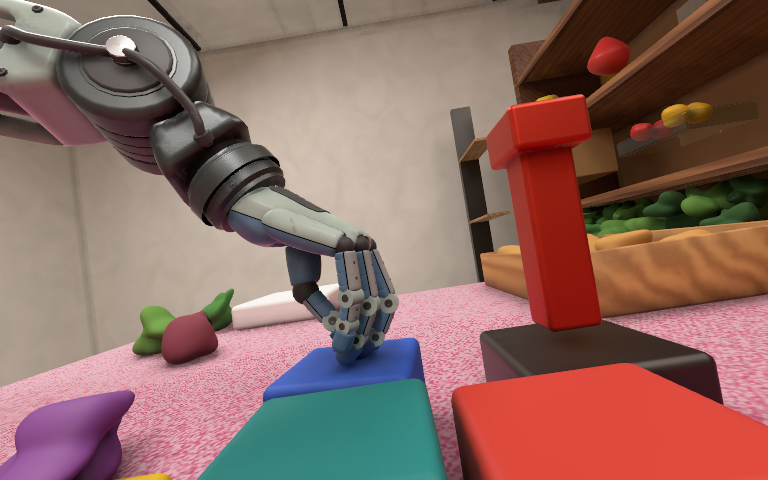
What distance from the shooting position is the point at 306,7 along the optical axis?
354.4 centimetres

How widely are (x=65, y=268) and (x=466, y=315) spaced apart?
4.654 meters

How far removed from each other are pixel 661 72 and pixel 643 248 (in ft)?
5.264

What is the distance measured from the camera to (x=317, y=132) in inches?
153.63

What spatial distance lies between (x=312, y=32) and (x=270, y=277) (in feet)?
9.131

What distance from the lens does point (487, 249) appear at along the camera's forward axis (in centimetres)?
332.3

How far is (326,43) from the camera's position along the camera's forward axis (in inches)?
155.05

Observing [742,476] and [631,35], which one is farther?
[631,35]

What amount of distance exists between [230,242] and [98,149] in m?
1.861

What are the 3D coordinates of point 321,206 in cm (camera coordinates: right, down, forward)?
(-69.1, -37.0, 386.9)

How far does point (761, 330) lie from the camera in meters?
0.338

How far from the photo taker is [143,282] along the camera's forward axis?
3893mm

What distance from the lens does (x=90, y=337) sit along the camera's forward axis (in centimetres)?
385.1

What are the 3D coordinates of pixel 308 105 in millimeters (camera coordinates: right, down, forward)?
(-845, -1505, 3917)

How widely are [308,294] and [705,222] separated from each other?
153.4cm

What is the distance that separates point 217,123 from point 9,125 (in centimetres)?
16.3

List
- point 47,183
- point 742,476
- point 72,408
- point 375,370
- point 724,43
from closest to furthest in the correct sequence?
point 742,476 < point 375,370 < point 72,408 < point 724,43 < point 47,183

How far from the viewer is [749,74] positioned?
1.582m

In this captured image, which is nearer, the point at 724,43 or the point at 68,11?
the point at 724,43

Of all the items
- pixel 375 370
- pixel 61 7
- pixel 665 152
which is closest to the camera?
pixel 375 370

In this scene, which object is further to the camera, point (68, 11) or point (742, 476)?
point (68, 11)

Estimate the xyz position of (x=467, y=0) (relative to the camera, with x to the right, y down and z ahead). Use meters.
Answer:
(0.902, -2.587, 3.782)

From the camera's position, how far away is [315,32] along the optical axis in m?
3.945
